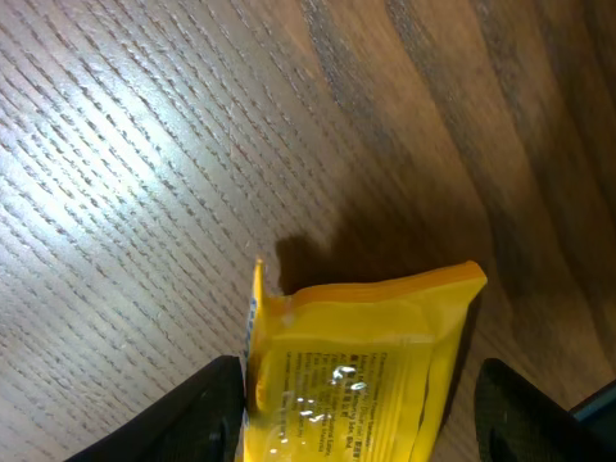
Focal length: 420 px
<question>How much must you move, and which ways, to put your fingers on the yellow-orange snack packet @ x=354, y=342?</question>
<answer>0.1 centimeters to the right, then 0.8 centimeters up, then 0.3 centimeters forward</answer>
